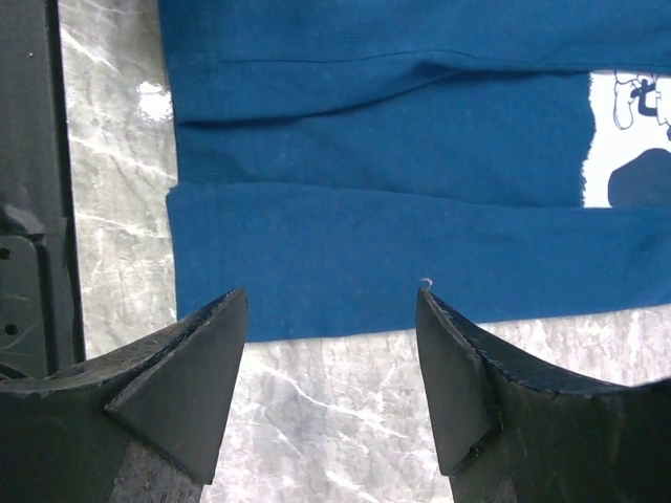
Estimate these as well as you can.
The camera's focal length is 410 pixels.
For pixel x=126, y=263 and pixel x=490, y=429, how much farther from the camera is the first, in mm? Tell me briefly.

Around 158 mm, I think.

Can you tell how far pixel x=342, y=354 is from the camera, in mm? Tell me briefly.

Roughly 263 mm from the viewpoint.

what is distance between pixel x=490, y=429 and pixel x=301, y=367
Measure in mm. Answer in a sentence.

I'd say 198 mm.

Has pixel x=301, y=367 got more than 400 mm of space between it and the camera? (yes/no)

No

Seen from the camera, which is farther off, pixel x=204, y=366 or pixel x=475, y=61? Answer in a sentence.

That would be pixel x=475, y=61.

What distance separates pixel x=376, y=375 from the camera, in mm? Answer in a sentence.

It's 269 mm away.

